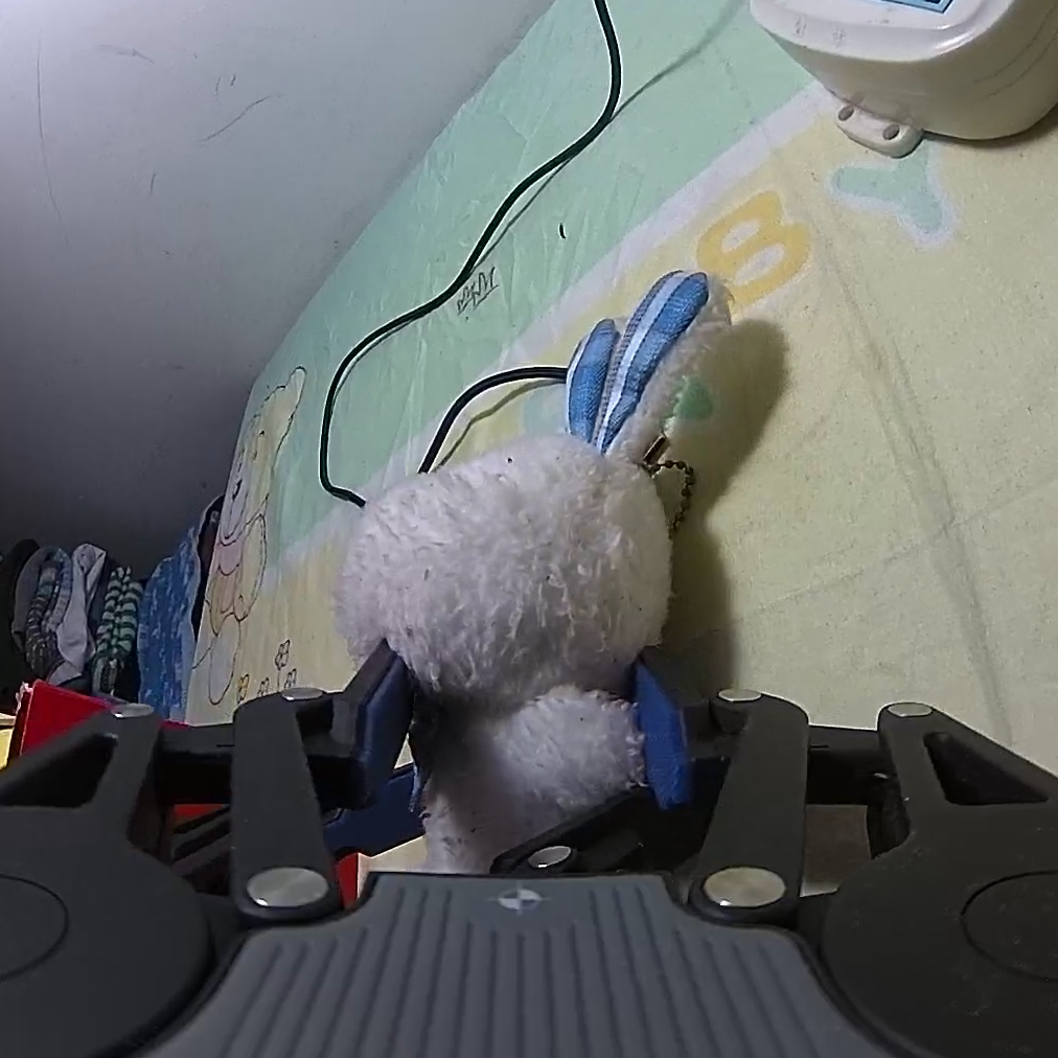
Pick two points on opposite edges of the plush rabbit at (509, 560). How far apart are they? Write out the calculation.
True size ≈ 5.7 cm
Edge pixels: (357, 532), (669, 591)
Size in the image = √((669 − 357)² + (591 − 532)²) = 318 px
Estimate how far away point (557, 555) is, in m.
0.128
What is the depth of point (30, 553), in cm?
82.1
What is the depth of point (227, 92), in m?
0.456
